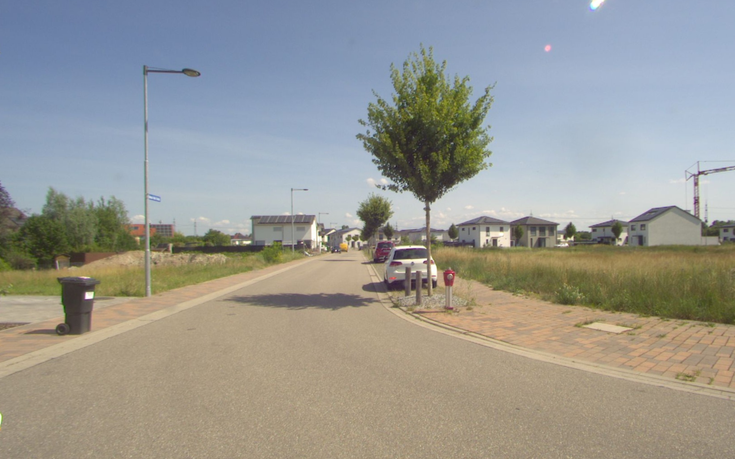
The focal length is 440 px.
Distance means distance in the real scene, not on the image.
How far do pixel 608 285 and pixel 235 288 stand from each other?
1196 centimetres

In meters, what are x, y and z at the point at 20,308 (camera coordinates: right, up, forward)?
(-7.80, -1.71, 10.34)

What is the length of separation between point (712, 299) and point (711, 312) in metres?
0.58

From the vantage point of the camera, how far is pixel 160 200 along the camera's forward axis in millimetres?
14077

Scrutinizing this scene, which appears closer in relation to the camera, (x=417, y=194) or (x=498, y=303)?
(x=498, y=303)

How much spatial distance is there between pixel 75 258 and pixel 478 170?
6091 cm

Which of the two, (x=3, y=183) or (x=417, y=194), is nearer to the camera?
(x=417, y=194)

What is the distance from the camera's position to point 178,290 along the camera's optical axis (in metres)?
14.4

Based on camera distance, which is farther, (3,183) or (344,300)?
(3,183)

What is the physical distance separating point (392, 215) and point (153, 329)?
34001 mm

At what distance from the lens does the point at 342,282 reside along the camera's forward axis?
1853cm

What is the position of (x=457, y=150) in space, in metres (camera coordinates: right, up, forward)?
(2.29, 1.90, 11.06)

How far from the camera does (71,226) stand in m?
59.1

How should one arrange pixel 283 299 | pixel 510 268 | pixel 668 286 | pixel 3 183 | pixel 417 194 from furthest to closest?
pixel 3 183 → pixel 510 268 → pixel 283 299 → pixel 417 194 → pixel 668 286

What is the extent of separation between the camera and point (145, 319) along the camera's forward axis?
9238mm

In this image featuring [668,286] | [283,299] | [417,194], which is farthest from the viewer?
[283,299]

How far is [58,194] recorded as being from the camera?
2592 inches

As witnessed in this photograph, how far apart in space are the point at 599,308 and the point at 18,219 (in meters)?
54.1

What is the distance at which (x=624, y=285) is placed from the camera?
32.6ft

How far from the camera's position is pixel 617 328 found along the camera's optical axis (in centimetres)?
770

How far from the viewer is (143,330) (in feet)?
26.6

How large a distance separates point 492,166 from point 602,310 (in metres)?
4.63

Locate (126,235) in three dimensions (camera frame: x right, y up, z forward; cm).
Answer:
(-3649, -90, 6902)
